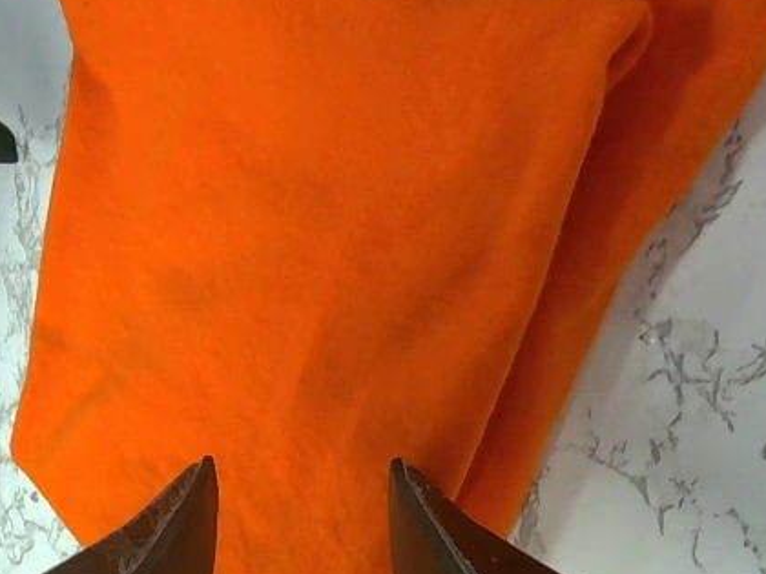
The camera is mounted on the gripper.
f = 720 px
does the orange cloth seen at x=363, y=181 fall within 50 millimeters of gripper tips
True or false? false
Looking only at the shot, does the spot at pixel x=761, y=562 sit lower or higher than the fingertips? lower
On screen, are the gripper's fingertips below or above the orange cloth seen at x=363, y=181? below
